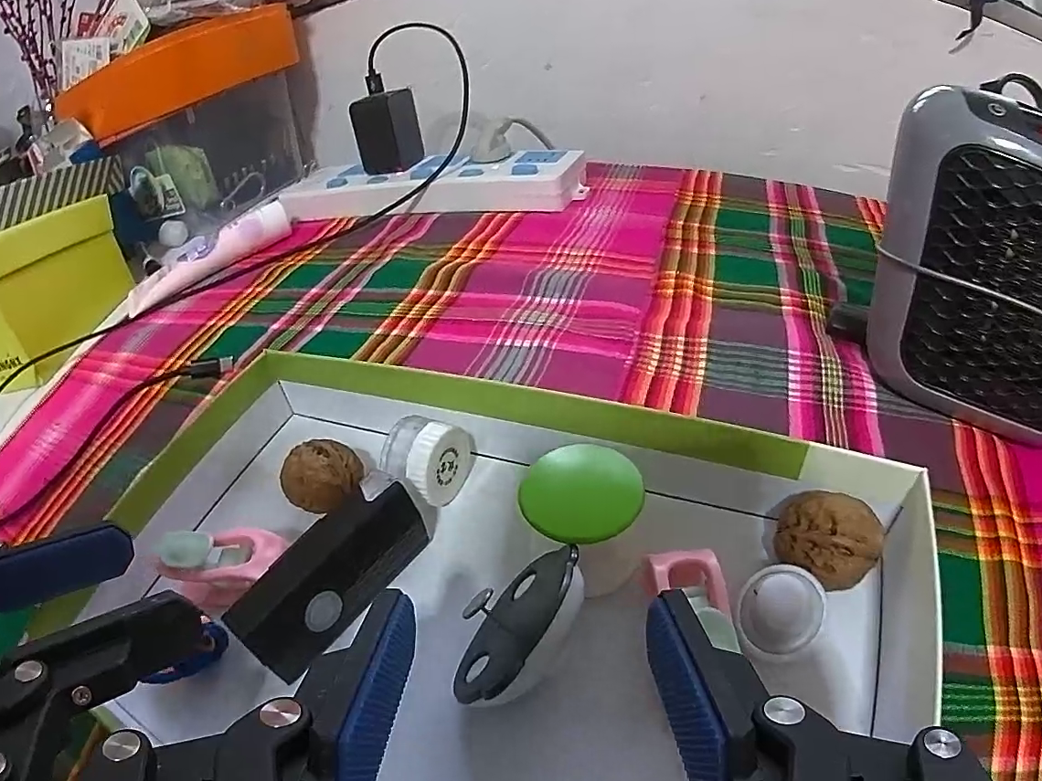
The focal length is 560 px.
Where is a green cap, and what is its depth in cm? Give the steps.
Location: (579, 490)
Edges: (517, 495), (645, 495)
Span in pixels = 645 - 517 = 128 px
Real span ~ 3.3 cm
Distance = focal length * real span / span in pixels = 560 * 3.3 / 128 = 14.4 cm
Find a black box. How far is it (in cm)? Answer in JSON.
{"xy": [335, 584], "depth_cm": 14.8}
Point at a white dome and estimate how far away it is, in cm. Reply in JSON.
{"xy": [779, 608], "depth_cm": 12.6}
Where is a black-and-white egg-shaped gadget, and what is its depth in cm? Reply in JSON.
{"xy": [518, 645], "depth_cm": 12.3}
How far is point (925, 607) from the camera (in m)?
0.108
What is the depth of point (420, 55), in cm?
45.6
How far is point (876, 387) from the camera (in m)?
0.202
